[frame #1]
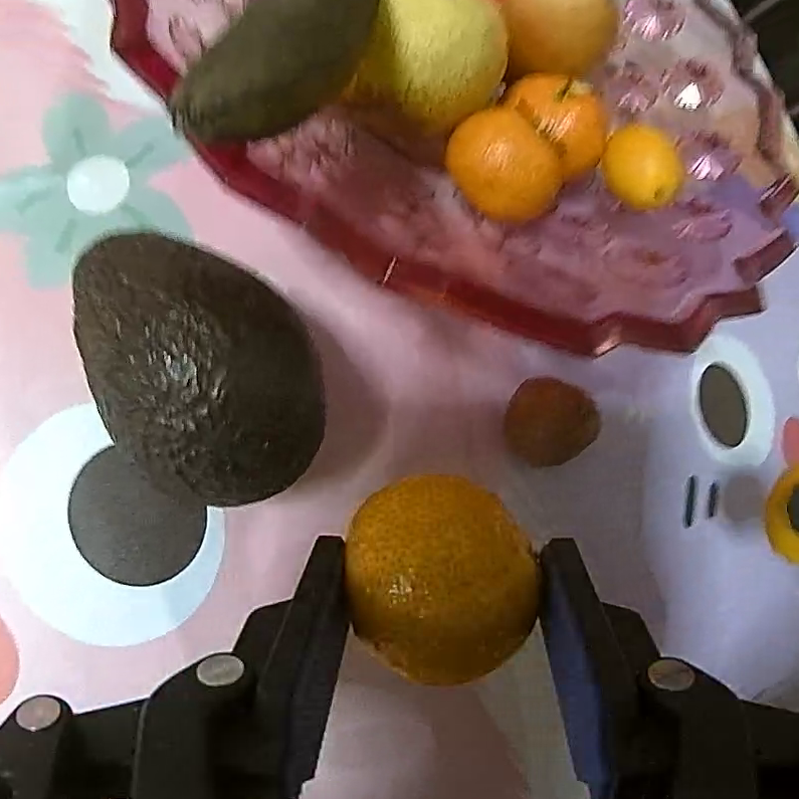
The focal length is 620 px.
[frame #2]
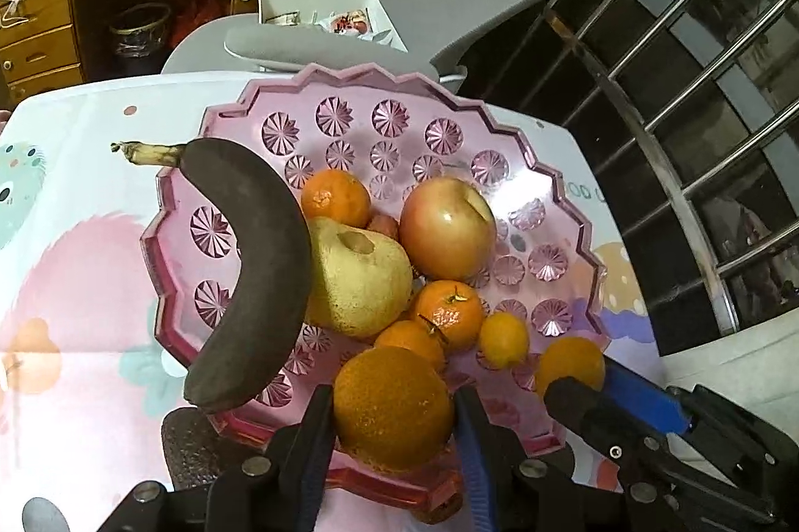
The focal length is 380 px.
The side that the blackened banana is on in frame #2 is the left.
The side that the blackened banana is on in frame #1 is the left.
